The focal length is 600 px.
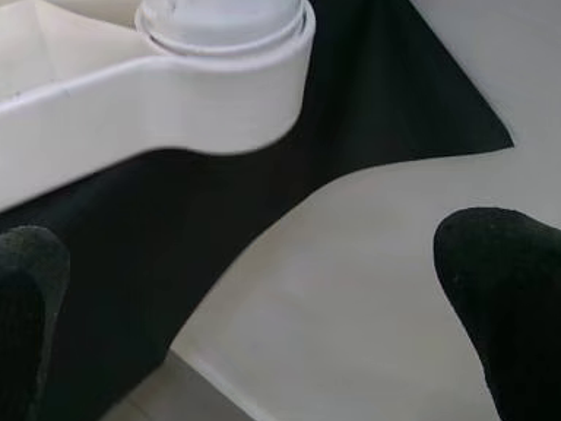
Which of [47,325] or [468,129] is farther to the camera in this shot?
[468,129]

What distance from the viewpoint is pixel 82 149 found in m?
0.206

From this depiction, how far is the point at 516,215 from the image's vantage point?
3.87 inches

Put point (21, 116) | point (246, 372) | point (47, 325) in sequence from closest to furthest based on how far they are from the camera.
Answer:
point (47, 325)
point (21, 116)
point (246, 372)

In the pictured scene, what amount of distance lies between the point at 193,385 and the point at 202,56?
2.786 feet

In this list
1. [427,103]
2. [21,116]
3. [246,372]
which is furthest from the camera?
[246,372]

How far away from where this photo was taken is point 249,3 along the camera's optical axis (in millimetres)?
190

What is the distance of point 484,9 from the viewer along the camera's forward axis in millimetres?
322

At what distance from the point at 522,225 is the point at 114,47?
161mm

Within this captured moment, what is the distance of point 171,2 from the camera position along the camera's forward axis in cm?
19.1

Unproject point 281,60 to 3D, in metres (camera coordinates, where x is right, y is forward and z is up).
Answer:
(0.000, 0.206, 0.052)

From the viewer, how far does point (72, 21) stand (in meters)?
0.207

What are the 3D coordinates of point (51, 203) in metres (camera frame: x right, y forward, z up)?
(-0.086, 0.215, 0.002)

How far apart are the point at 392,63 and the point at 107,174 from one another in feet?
0.644

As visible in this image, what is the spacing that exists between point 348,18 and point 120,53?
0.531 feet

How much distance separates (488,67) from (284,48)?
7.03 inches

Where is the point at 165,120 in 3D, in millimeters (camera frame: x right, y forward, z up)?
(-43, 218, 34)

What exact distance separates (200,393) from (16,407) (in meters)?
0.936

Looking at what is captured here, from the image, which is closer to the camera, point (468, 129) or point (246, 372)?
point (468, 129)

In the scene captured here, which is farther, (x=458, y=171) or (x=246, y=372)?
(x=246, y=372)

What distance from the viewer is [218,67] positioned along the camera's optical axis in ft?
0.655

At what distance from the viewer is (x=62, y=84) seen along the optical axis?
0.604 ft

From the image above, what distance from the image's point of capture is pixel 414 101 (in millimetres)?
359
